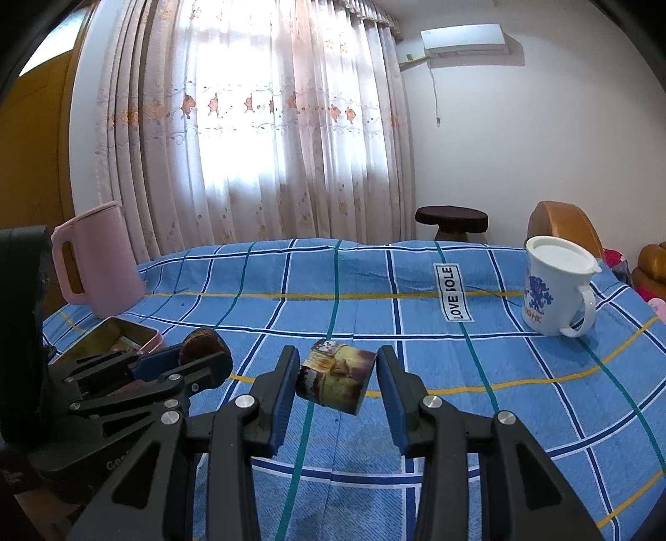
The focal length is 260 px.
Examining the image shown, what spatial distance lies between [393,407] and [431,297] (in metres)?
0.258

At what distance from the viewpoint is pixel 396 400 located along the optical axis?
7.9cm

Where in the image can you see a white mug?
(556, 291)

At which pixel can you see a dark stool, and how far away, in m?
[451,220], 1.723 m

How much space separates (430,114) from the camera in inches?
74.52

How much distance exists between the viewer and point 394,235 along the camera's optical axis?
2210mm

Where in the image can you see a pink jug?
(96, 271)

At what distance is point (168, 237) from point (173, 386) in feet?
3.565

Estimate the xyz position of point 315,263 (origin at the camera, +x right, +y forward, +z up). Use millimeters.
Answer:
(-30, 373, 34)

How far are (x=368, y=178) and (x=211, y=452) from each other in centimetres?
206.3

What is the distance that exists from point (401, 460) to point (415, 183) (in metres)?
2.526

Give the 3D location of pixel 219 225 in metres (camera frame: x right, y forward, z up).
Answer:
(-0.556, 1.113, 0.295)

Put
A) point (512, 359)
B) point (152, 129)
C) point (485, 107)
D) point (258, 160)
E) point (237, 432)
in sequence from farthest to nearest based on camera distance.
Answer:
1. point (485, 107)
2. point (258, 160)
3. point (152, 129)
4. point (512, 359)
5. point (237, 432)

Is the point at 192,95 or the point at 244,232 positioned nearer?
the point at 192,95

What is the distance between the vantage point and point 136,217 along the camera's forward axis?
76.7 centimetres

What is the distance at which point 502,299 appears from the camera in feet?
0.962

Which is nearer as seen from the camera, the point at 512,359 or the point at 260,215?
the point at 512,359

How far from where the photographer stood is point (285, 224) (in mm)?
1428

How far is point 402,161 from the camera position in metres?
2.053

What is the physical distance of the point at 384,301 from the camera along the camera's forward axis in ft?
1.072

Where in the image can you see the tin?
[121,337]
